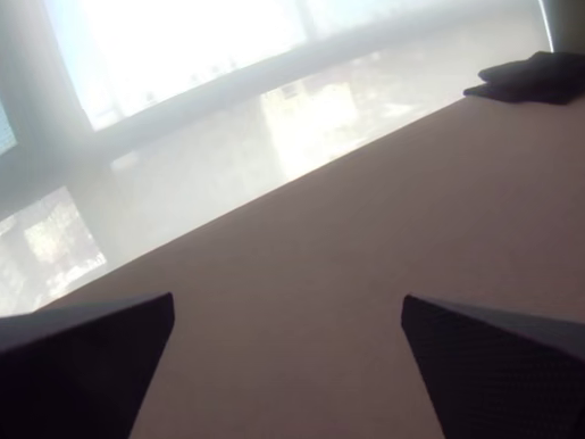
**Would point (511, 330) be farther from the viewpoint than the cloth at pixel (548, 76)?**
no

